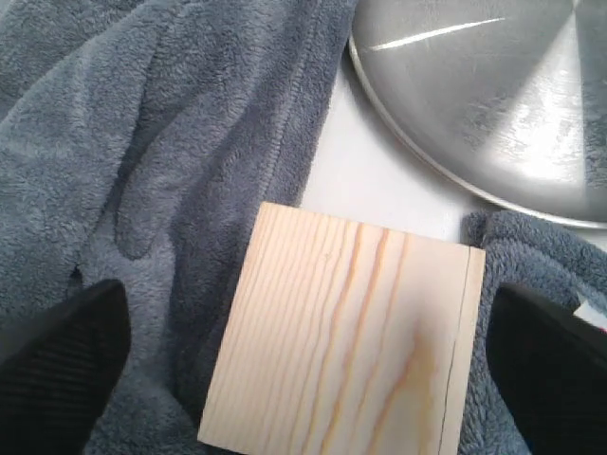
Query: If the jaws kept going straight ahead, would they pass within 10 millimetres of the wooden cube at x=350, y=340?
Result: no
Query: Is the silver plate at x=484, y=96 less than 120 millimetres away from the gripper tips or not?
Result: no
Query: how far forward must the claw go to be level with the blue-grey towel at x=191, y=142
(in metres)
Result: 0.129 metres
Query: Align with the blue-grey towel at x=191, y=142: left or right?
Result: left
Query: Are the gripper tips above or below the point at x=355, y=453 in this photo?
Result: above
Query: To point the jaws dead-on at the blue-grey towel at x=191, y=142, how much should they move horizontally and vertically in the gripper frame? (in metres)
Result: left by 0.056 metres, up by 0.023 metres
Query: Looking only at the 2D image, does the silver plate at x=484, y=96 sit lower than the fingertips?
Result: no
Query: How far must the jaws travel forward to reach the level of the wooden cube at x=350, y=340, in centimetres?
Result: 2.7 centimetres
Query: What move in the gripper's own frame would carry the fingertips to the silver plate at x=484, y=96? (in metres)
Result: right by 0.099 metres, up by 0.041 metres, forward by 0.161 metres
